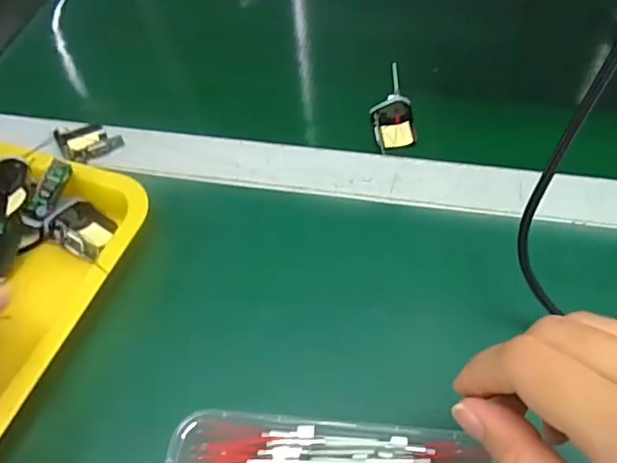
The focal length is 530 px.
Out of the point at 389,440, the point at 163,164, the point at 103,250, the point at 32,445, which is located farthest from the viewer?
the point at 163,164

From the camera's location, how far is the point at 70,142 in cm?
46.1

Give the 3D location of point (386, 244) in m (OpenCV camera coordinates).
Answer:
(0.062, 0.010, 0.417)

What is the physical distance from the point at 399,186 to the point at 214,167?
154 mm

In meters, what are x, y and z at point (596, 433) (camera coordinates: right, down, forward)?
(0.076, 0.054, 0.136)

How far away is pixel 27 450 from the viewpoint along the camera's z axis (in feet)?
1.093

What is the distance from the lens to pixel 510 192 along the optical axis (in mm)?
411

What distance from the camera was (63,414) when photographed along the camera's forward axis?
1.137 feet

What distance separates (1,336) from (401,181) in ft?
1.001

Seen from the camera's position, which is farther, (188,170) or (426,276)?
(188,170)

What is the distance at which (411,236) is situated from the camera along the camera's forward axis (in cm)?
41.5

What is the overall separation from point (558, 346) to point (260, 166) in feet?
1.043

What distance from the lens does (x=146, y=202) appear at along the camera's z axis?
1.296 ft

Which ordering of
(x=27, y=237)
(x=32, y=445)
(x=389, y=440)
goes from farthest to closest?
(x=27, y=237)
(x=32, y=445)
(x=389, y=440)

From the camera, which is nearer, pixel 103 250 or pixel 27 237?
pixel 103 250

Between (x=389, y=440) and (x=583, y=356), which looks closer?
(x=583, y=356)

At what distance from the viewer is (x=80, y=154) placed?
0.454 meters

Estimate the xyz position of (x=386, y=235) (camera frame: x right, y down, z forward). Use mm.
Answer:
(62, 3, 418)

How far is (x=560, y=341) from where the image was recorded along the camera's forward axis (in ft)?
0.547

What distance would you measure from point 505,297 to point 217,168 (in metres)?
0.250

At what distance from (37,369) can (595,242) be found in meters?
0.383

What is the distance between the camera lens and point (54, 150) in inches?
17.33
